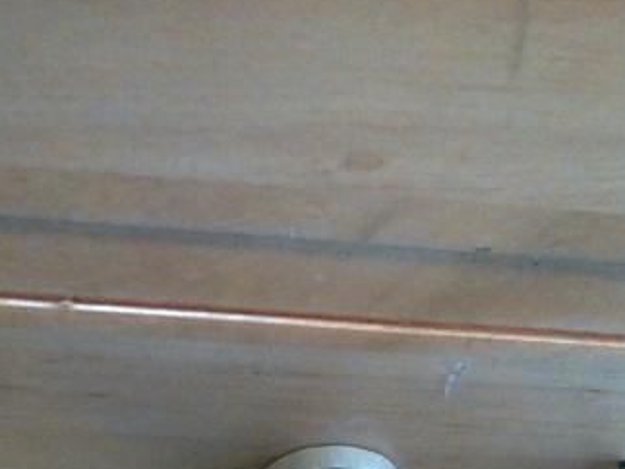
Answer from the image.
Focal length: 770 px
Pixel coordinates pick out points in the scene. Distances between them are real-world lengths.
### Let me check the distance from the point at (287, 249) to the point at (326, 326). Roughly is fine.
Straight line: 12mm.

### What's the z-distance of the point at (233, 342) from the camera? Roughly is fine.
82mm from the camera.

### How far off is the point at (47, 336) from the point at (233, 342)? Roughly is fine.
The distance is about 20mm.

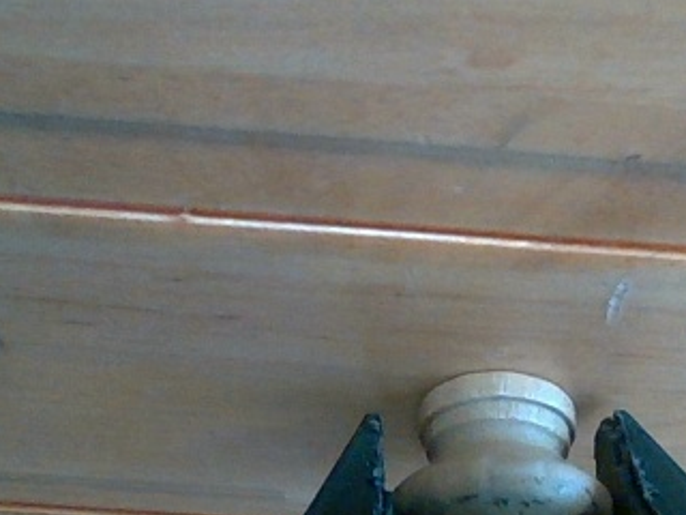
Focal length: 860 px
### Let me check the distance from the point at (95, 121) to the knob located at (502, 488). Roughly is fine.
Straight line: 51mm.

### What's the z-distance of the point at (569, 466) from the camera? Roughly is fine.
87mm from the camera.

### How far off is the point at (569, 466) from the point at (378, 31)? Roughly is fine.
The distance is about 50mm.

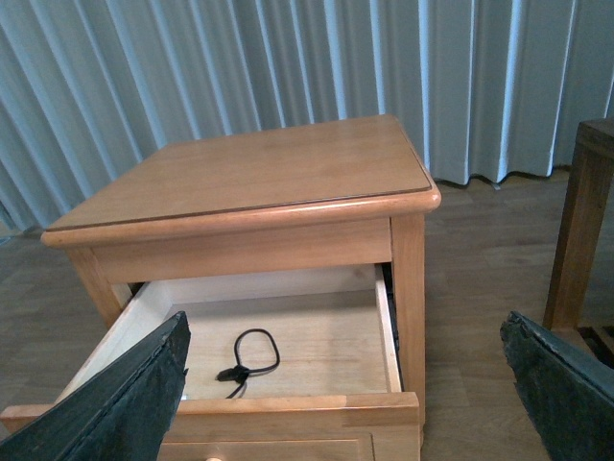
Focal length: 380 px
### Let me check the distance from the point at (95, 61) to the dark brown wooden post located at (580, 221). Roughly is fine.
Straight line: 1591mm.

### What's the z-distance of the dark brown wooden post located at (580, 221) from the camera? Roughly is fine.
641mm from the camera.

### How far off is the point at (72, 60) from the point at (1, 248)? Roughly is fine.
The distance is about 932mm.

